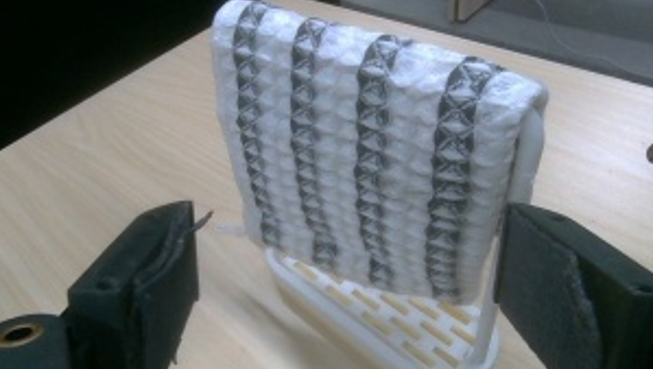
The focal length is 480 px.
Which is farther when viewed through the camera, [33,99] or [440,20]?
[440,20]

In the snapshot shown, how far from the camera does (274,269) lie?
0.32m

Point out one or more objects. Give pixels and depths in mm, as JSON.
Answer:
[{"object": "cloth", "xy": [365, 156], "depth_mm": 195}, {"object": "rack", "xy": [409, 356], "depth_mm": 278}]

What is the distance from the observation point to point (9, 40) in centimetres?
98.6

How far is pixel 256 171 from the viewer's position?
0.804 feet

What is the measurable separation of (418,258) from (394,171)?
1.93 inches

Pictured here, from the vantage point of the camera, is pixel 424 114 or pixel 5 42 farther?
pixel 5 42

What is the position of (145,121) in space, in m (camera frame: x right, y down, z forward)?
(-0.196, -0.068, 0.506)

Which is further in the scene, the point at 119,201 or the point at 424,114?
the point at 119,201

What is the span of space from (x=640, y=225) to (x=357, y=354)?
22.0 cm

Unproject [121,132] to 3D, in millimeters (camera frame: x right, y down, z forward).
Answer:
(-219, -56, 496)

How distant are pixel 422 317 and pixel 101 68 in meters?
1.15

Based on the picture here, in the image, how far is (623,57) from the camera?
5.042 ft

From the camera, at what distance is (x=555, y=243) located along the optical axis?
81mm

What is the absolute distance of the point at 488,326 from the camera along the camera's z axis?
235 millimetres

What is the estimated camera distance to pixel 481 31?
1.73 metres

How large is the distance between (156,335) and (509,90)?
0.12 metres

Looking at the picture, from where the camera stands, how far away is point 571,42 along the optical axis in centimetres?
162.3
